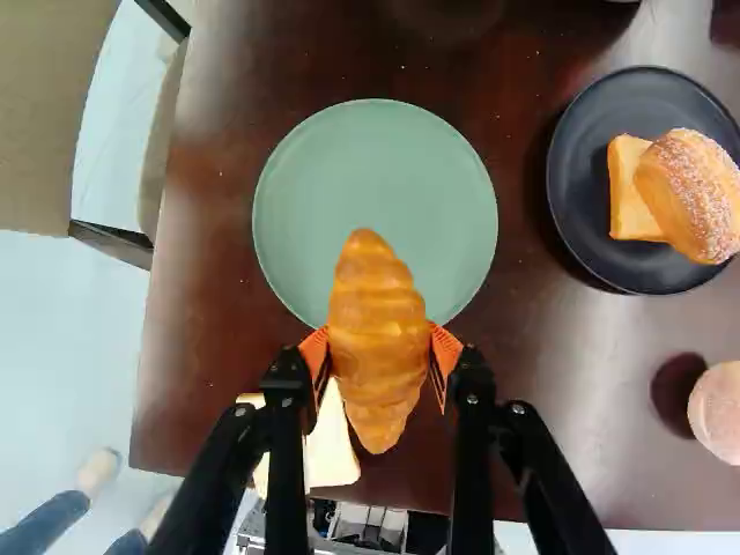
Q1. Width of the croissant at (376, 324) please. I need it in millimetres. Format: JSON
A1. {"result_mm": 58}

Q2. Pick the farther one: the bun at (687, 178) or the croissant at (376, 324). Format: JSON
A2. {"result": "bun"}

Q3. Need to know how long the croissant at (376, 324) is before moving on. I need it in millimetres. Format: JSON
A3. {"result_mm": 137}

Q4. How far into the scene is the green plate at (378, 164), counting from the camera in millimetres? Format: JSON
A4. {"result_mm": 290}

